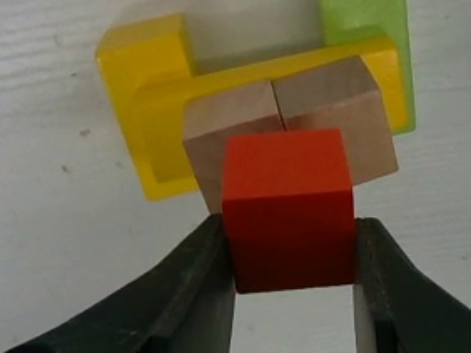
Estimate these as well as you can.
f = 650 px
[INFO] required jaw opening for the red block at (x=286, y=186): 26mm
[INFO] front-most of the brown block at (x=338, y=94), the red block at (x=286, y=186): The red block
